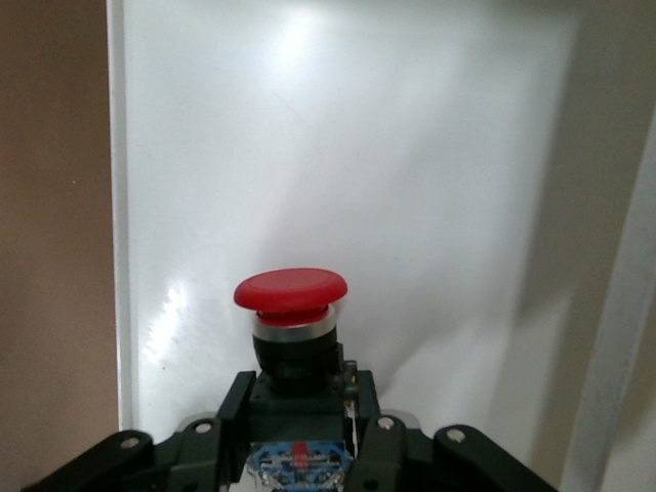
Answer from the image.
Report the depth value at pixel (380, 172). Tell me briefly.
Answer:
Roughly 6.1 inches.
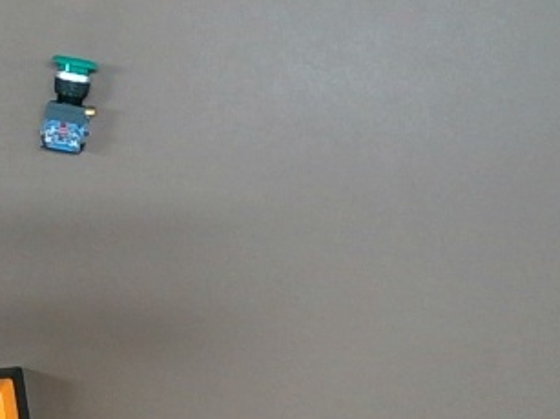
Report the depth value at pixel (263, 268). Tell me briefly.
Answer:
Roughly 25.0 inches.
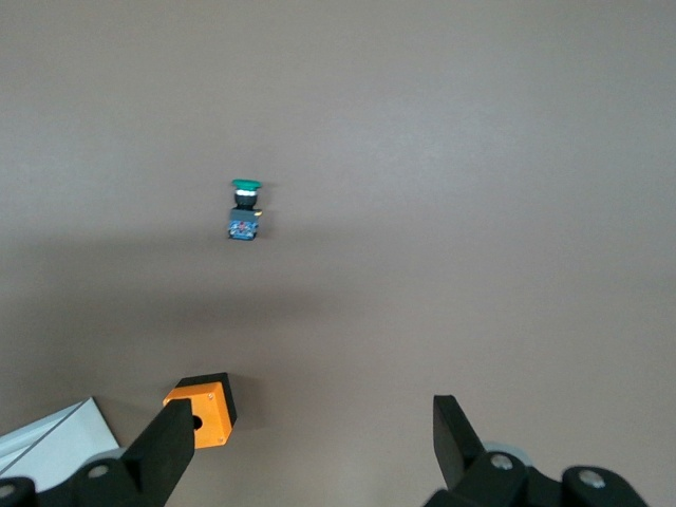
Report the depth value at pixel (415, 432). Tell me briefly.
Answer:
Roughly 24.4 inches.
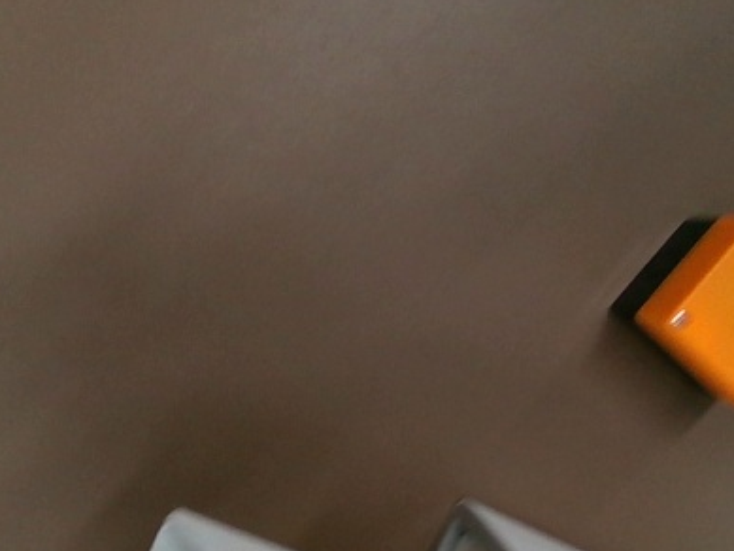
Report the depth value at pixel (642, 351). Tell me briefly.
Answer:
Roughly 16.8 inches.
